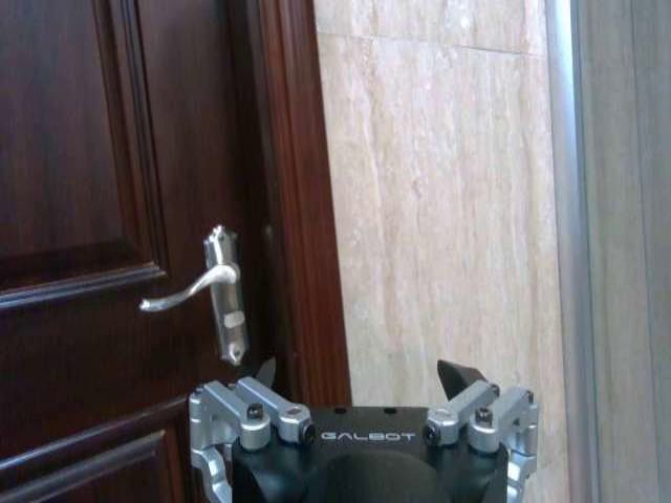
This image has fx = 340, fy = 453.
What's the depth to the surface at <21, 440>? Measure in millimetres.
about 403 mm
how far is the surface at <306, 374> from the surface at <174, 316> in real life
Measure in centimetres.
about 20 cm
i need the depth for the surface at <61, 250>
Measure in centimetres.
about 41 cm
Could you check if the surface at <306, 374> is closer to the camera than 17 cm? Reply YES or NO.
NO
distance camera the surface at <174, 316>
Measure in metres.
about 0.47 m
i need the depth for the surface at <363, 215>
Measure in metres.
about 0.48 m
